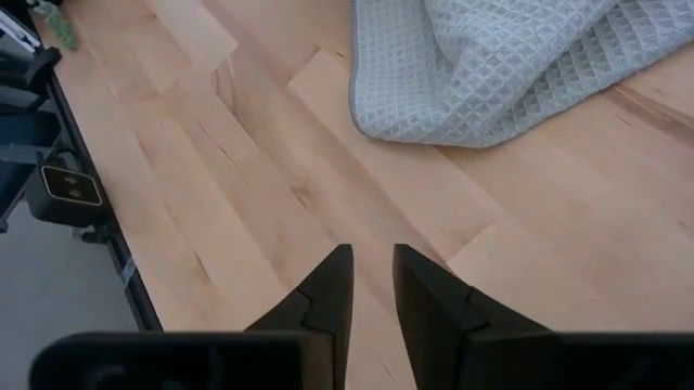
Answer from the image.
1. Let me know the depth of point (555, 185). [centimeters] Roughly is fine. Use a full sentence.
The depth of point (555, 185) is 19 cm.
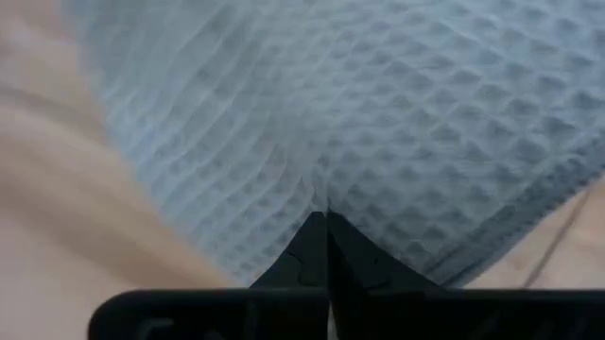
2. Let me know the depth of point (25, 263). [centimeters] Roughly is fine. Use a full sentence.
The depth of point (25, 263) is 24 cm.
